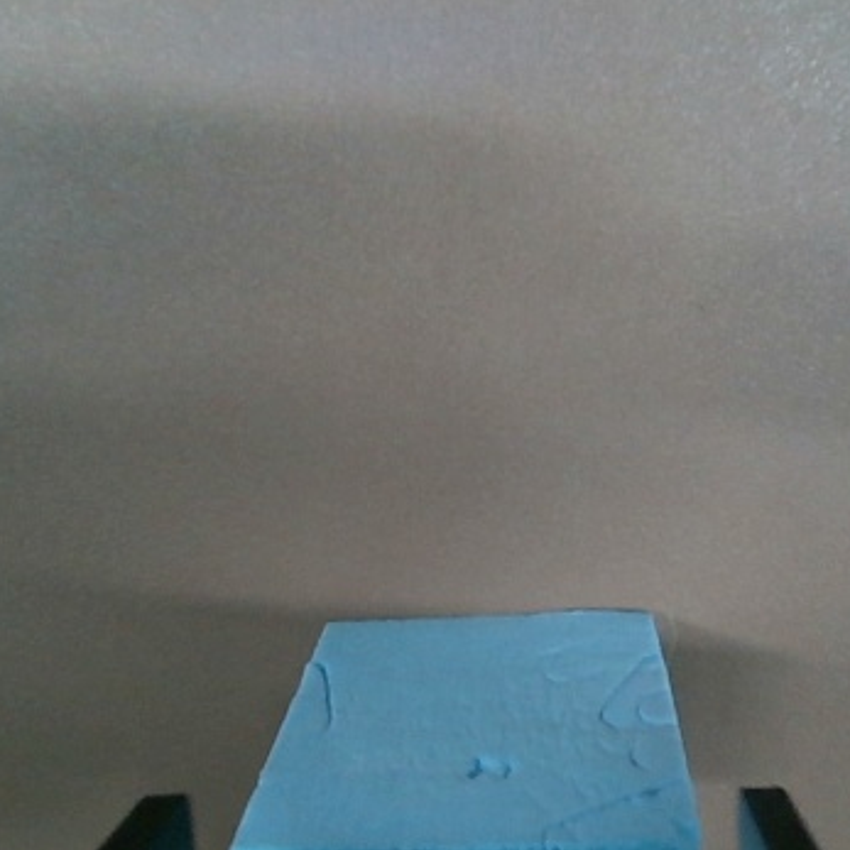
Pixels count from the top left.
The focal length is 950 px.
* **gripper tip distance to the blue block at pixel (x=466, y=846) (mm):** 49
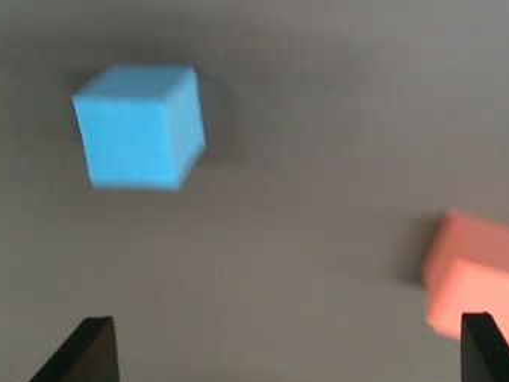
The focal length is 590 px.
* **gripper tip distance to the plain orange block (mm):** 254
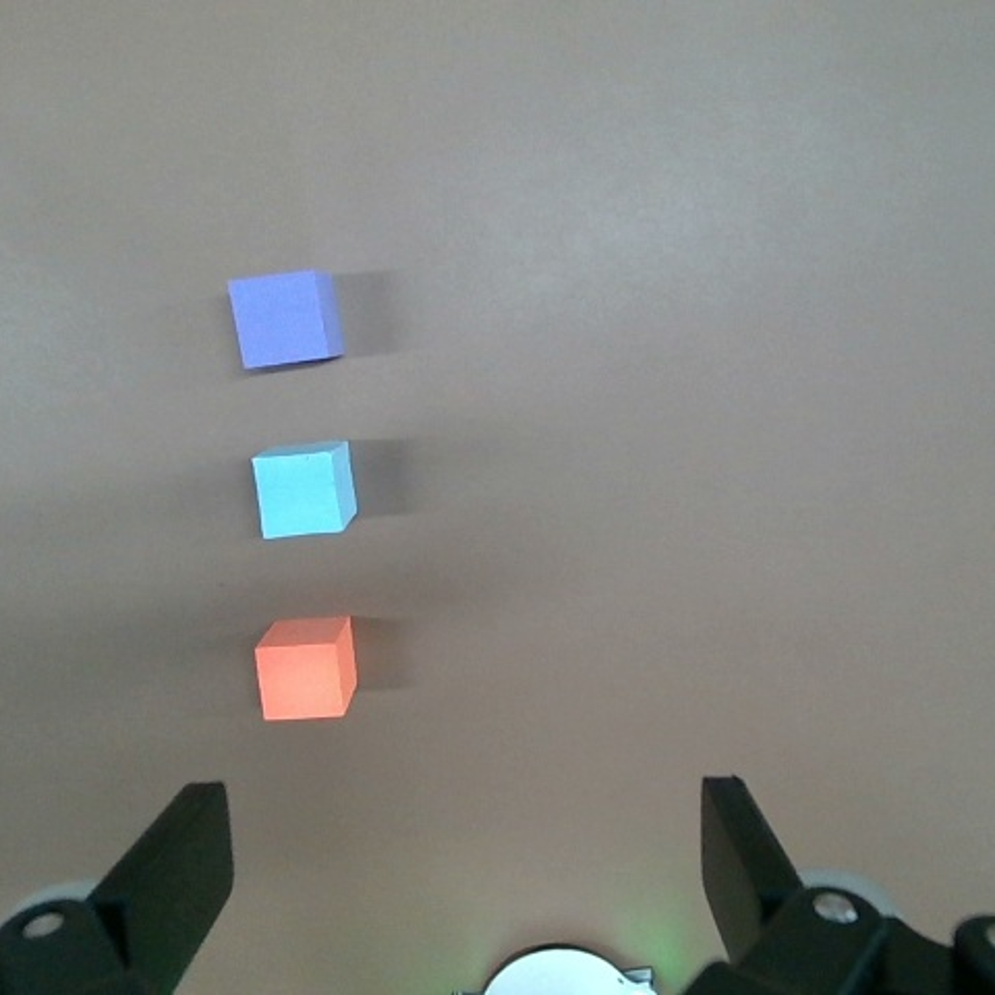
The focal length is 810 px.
* **gripper tip distance to the blue block at pixel (x=303, y=481) (mm):** 435
